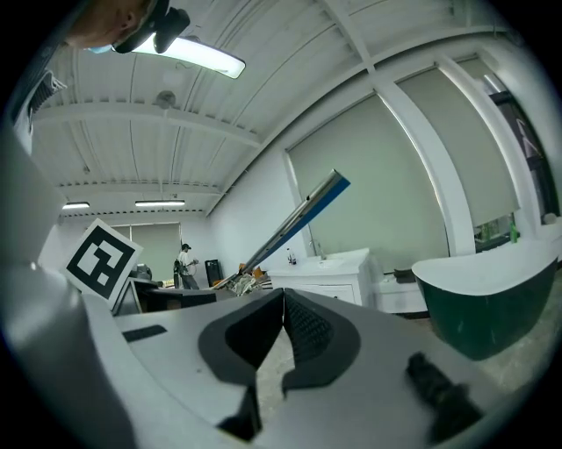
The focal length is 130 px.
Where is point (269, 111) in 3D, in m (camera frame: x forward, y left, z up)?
(1.642, 0.212, 1.675)

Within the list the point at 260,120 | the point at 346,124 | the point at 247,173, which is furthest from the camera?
the point at 247,173

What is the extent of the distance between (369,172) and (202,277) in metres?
5.110

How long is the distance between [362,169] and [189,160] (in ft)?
9.420

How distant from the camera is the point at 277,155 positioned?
2072mm

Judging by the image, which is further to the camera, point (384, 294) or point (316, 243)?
point (316, 243)

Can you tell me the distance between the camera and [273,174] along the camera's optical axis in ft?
7.033

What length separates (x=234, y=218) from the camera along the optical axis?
10.349 ft

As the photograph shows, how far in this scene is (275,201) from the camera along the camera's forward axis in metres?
2.139

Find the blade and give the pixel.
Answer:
[297,220]

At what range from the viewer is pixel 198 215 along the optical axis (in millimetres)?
4469

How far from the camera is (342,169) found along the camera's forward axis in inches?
60.57

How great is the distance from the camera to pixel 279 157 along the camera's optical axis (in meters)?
2.032

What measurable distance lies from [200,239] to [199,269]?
1.039 m

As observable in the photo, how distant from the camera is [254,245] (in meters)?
2.606

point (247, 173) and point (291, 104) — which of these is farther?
point (247, 173)

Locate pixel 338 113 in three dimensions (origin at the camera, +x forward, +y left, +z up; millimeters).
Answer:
(1454, -768, 1527)

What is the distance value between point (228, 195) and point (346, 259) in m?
3.198
